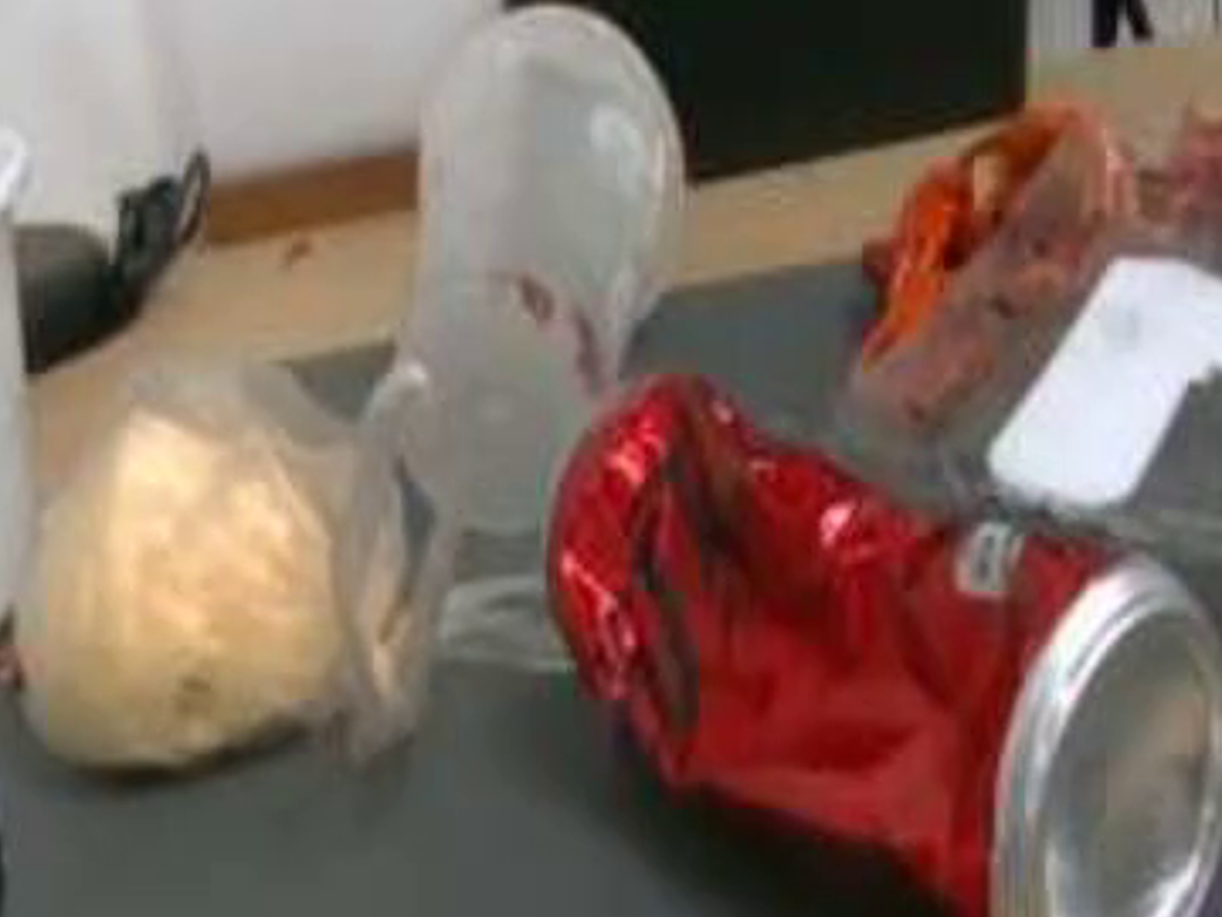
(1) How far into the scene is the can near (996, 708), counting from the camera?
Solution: It's roughly 25.5 centimeters from the lens.
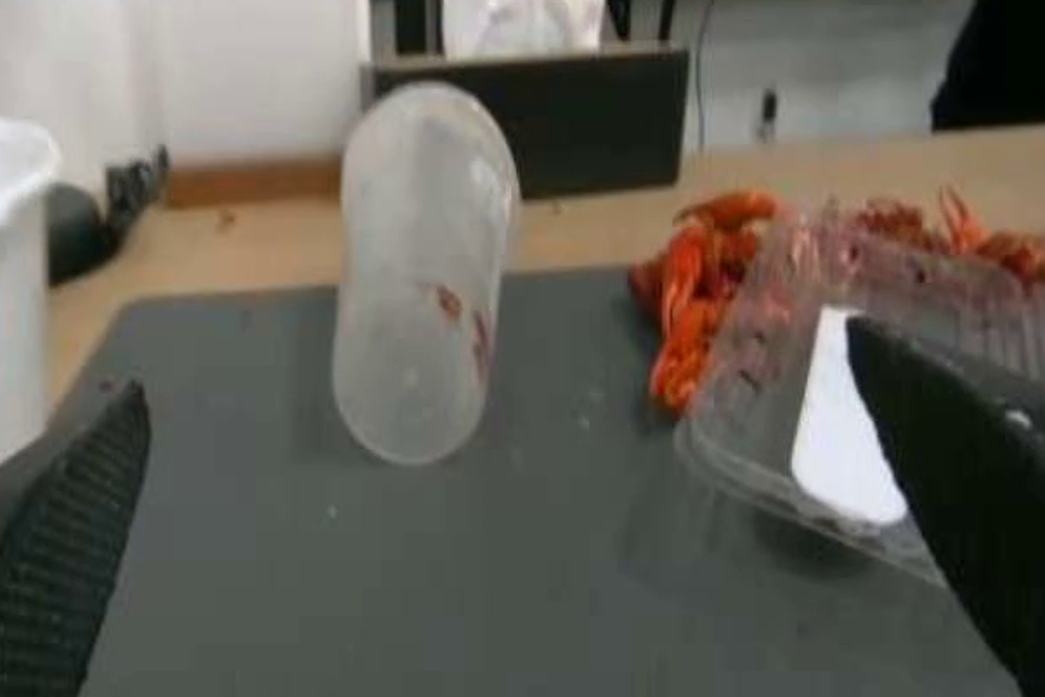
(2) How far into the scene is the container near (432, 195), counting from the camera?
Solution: It's roughly 35.0 centimeters from the lens.
